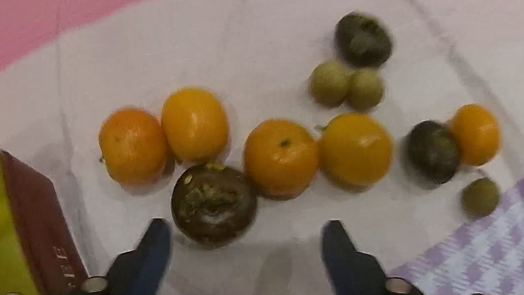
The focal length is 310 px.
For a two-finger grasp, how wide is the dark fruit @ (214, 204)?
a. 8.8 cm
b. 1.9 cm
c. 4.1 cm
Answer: c
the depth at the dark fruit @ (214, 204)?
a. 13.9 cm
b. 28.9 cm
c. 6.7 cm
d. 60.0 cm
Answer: a
